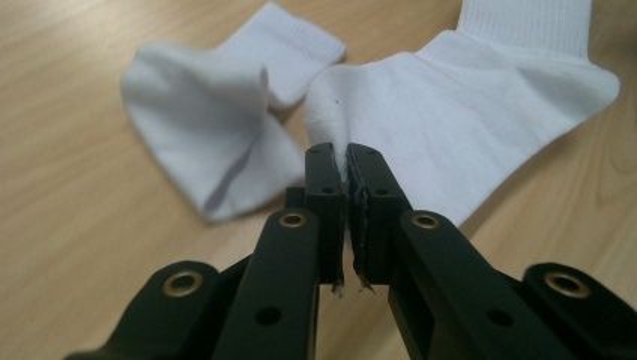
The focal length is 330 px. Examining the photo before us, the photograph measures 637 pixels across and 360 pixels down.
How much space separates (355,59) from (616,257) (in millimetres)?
183

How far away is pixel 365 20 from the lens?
24.0 cm

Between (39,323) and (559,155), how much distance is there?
276mm

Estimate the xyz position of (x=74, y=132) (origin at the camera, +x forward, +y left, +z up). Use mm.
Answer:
(184, 139, 27)

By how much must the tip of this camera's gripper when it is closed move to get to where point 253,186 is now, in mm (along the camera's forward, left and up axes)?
(53, 43, -1)

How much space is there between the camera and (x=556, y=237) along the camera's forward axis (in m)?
0.166

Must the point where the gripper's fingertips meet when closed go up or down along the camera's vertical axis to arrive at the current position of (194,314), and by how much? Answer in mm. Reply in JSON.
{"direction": "down", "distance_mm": 20}

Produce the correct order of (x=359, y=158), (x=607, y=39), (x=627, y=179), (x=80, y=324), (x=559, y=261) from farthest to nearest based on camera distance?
(x=607, y=39), (x=627, y=179), (x=559, y=261), (x=80, y=324), (x=359, y=158)

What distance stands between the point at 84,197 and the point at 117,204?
18 millimetres

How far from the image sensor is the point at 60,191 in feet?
0.546

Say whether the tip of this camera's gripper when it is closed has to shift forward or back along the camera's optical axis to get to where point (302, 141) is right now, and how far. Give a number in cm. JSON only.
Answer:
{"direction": "forward", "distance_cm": 7.5}

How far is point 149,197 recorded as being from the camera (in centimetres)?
16.7

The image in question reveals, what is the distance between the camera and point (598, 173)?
186 mm

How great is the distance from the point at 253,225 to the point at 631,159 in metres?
0.222

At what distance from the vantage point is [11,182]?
0.550ft

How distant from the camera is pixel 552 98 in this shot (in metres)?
0.171

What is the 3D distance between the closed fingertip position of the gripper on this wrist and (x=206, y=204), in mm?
79

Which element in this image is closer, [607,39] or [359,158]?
[359,158]

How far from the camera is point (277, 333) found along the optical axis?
49 millimetres

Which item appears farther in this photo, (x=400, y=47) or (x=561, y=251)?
(x=400, y=47)

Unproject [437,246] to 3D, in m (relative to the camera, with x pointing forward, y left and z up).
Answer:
(0.067, -0.025, -0.014)

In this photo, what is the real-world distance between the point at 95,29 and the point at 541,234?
1.002 feet

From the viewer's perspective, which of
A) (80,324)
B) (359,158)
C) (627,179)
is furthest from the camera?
(627,179)

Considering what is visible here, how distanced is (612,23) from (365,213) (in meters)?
0.303

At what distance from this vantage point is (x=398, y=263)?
3.17 inches

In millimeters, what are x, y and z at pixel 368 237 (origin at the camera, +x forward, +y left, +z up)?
(84, -13, -15)

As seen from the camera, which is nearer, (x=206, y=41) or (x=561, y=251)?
(x=561, y=251)
